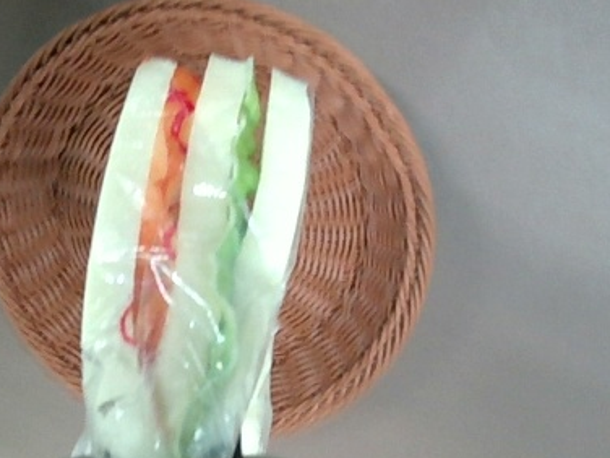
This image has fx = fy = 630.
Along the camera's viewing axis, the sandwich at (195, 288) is 5.3in out.
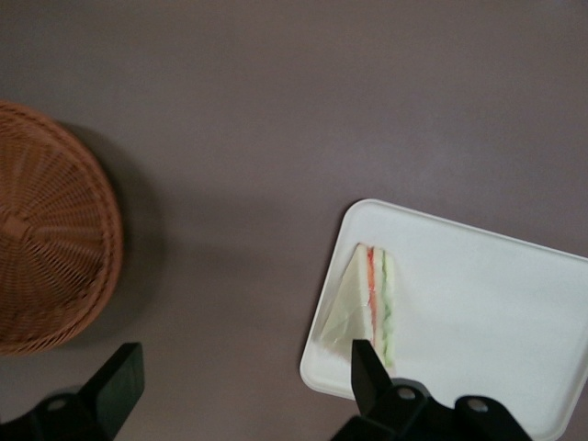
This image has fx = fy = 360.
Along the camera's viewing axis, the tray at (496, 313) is 18.6in out.
